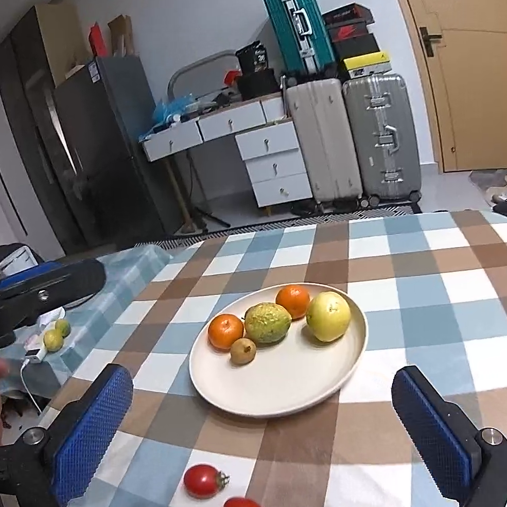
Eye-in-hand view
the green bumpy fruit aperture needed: 5.1 centimeters
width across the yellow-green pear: 4.7 centimeters
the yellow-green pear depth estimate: 31.6 centimeters
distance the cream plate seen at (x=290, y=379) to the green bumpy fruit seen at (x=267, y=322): 6.5 centimeters
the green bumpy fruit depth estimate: 33.8 centimeters
